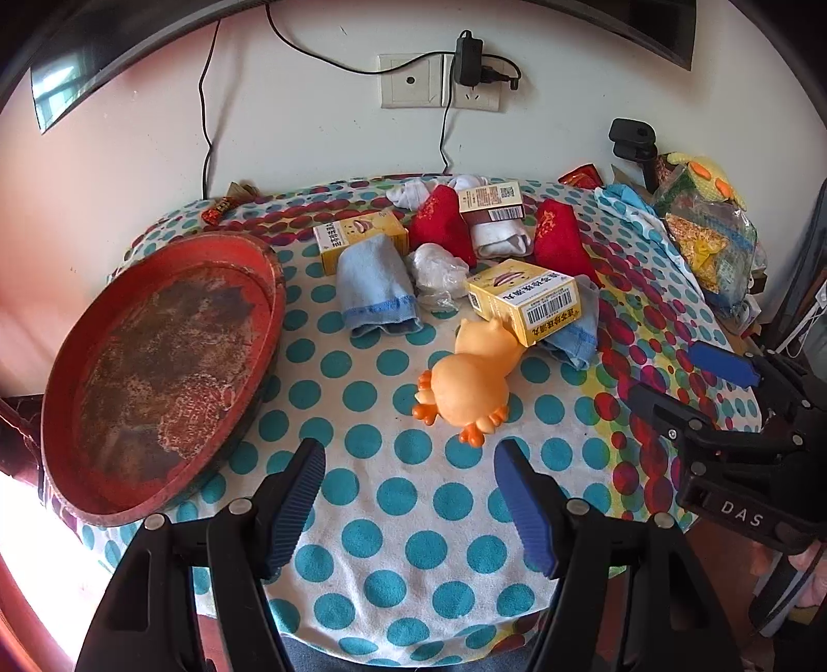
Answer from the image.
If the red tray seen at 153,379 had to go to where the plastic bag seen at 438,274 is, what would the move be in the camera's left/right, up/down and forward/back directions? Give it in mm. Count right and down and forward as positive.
[262, -87, 23]
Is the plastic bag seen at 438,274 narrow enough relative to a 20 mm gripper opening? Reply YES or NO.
NO.
